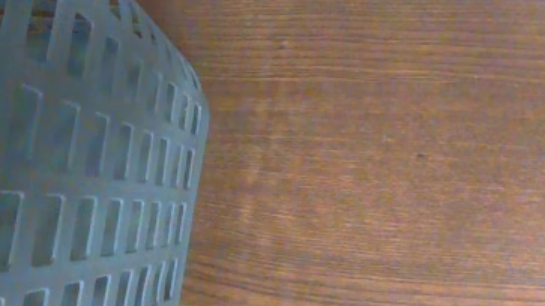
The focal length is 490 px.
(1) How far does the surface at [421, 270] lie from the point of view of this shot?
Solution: 33.0 centimeters.
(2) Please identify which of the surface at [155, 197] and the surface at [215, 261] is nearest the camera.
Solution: The surface at [155, 197].
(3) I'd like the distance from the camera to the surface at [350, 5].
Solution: 37.4 centimeters.
